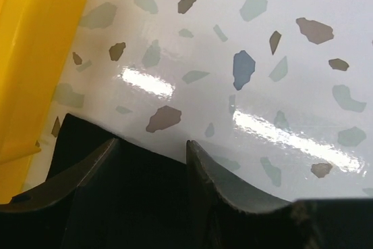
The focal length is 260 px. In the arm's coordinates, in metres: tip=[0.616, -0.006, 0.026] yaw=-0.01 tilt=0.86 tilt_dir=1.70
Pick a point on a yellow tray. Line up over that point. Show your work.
Yellow tray: at (21, 38)
Where the gripper would land: (154, 143)
Gap right in the image ≈ -0.040 m
Gap up in the image ≈ 0.048 m
Image right, in the arm's axes = (cos(yaw), sin(yaw)) = (cos(-0.01), sin(-0.01)) = (1.000, -0.010)
Image up, in the arm's axes = (-sin(yaw), cos(yaw)) = (0.010, 1.000)
Move = gap right × image right + gap up × image up = -0.040 × (1.000, -0.010) + 0.048 × (0.010, 1.000) = (-0.040, 0.048) m
New position = tip + move = (0.616, -0.006) + (-0.040, 0.048) = (0.576, 0.042) m
Length of the move = √((-0.040)² + 0.048²) = 0.062 m
Lined up before the move (within 0.02 m)? 0.062 ≥ 0.02, so no
